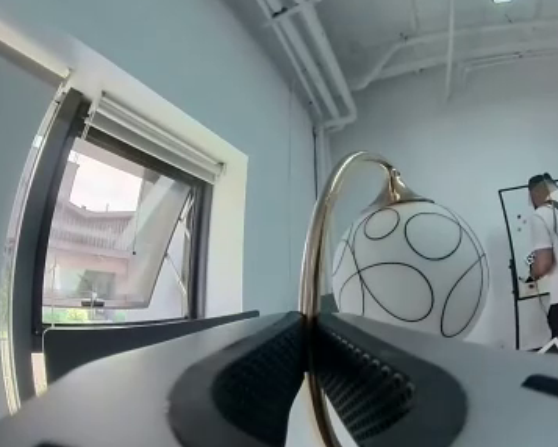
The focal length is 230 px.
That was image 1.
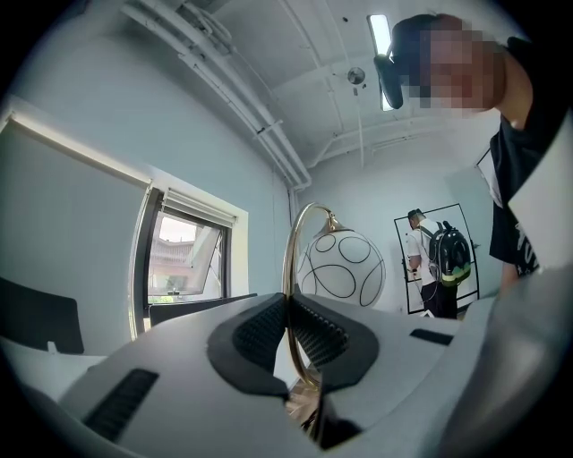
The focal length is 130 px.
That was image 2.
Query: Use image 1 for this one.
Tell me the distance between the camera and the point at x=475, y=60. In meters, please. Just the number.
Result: 1.66
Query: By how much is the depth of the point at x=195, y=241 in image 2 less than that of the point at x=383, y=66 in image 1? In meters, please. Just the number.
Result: 0.97
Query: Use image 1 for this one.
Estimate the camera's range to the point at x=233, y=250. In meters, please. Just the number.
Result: 1.11
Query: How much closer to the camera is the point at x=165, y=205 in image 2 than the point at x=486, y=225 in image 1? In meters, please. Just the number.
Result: 0.87
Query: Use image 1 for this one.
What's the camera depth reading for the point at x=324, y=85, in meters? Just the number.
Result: 1.79
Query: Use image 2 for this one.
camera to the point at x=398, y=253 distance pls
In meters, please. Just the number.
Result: 1.70
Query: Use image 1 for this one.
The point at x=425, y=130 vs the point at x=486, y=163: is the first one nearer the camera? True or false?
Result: false
